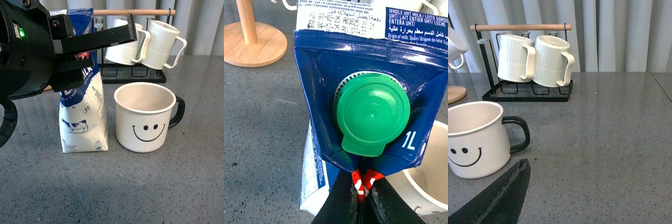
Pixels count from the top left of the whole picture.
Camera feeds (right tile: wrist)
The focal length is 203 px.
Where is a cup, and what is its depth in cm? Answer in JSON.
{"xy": [470, 137], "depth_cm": 25.0}
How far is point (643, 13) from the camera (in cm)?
63.4
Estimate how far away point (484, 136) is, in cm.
26.2
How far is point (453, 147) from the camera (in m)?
0.252
